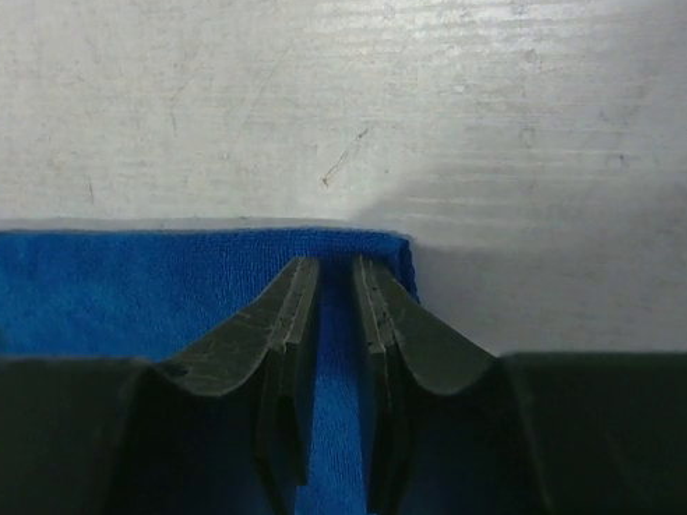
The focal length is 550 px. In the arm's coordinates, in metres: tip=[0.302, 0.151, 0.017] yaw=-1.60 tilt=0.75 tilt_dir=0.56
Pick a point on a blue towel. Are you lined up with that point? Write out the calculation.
Blue towel: pixel (52, 293)
Going straight down, the gripper lands at: (335, 255)
Offset right in the picture ~ -0.126 m
Offset up in the picture ~ -0.040 m
Picture right, in the arm's axes = (cos(yaw), sin(yaw)) = (cos(-1.60), sin(-1.60)) = (-0.029, -1.000)
Picture up, in the arm's axes = (-sin(yaw), cos(yaw)) = (1.000, -0.029)
Move = offset right * picture right + offset up * picture up = -0.126 * (-0.029, -1.000) + (-0.040) * (1.000, -0.029) = (-0.036, 0.127) m
Target = tip + move = (0.302, 0.151) + (-0.036, 0.127) = (0.266, 0.278) m
Length of the move = sqrt((-0.036)**2 + 0.127**2) = 0.132 m
Lined up (within 0.02 m)? 0.132 >= 0.02, so no
